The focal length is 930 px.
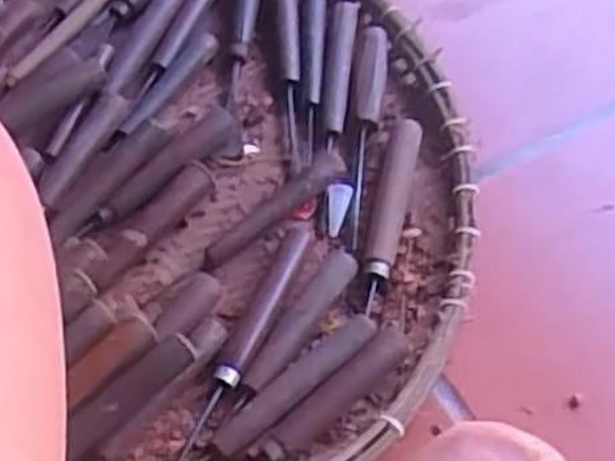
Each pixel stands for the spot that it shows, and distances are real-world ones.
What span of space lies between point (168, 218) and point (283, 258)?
7.6 centimetres

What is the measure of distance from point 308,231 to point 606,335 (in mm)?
187

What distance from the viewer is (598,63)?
71.2 cm

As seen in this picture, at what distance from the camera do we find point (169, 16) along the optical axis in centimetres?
65.4

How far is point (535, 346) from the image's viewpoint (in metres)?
0.569

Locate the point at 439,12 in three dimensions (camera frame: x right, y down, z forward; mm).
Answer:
(89, -150, 685)

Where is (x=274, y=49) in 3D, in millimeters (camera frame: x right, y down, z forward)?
(-24, -121, 643)

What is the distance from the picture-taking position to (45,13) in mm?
647

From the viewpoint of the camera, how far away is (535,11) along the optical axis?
708 millimetres

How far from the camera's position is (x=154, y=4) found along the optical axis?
0.653 metres

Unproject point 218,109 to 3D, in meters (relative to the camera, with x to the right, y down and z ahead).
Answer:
(-0.060, -0.079, 0.622)

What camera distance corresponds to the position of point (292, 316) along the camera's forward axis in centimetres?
55.2

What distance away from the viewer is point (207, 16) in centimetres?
65.4

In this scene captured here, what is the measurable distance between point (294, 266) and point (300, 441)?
116 mm

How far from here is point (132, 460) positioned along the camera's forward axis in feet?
1.644
